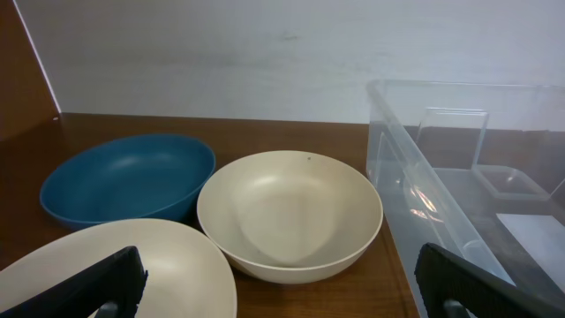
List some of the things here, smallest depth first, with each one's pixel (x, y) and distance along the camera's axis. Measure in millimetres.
- cream bowl: [189, 276], 257 mm
- cream bowl: [276, 216], 358 mm
- blue bowl: [153, 176], 429 mm
- clear plastic bin: [475, 171], 445 mm

